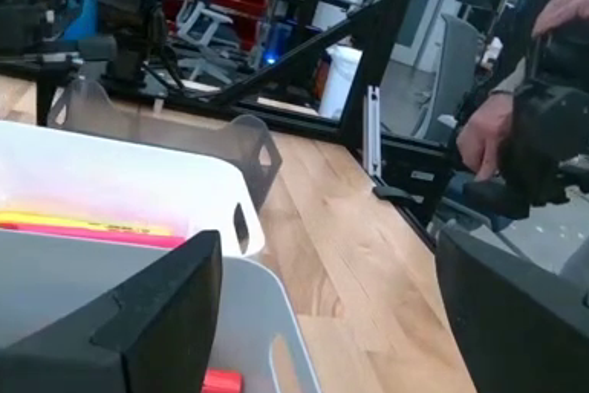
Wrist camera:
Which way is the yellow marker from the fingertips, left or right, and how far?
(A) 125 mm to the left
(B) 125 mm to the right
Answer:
(A) 125 mm to the left
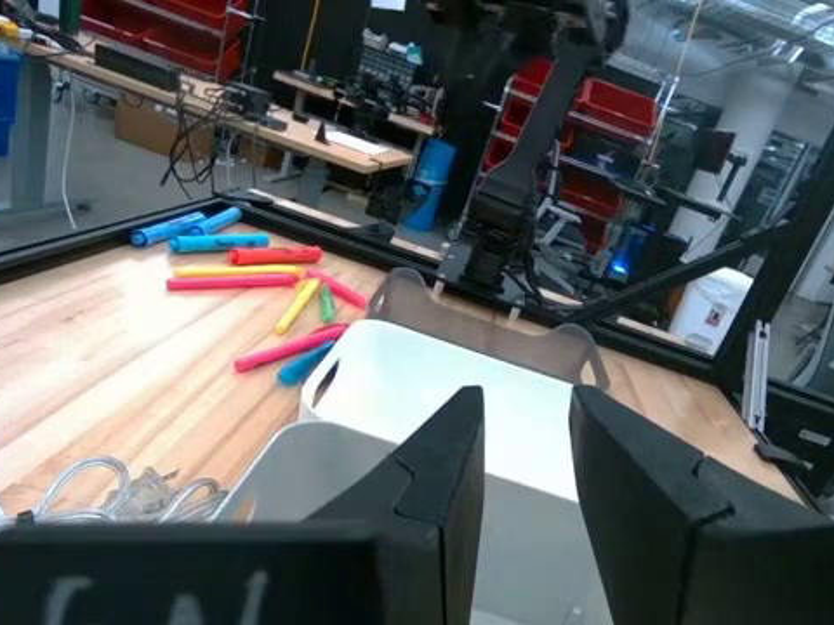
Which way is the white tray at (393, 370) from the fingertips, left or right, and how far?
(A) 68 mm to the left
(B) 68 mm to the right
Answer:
(A) 68 mm to the left
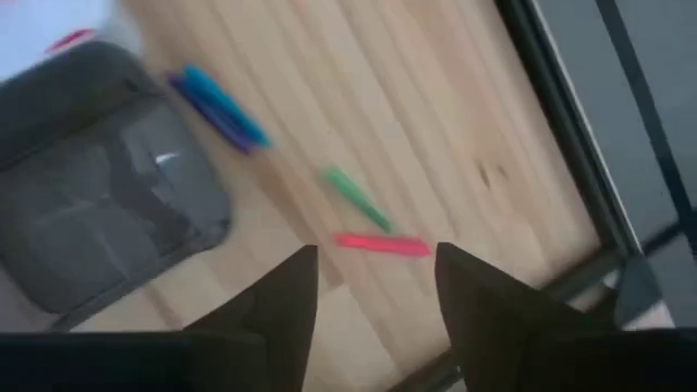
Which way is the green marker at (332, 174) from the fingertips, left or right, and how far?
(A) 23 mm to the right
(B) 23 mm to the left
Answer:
(B) 23 mm to the left
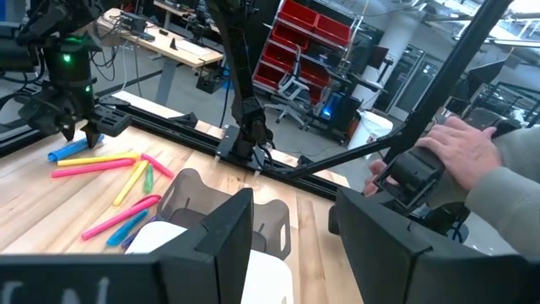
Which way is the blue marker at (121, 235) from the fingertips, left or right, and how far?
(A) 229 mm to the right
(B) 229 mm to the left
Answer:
(B) 229 mm to the left
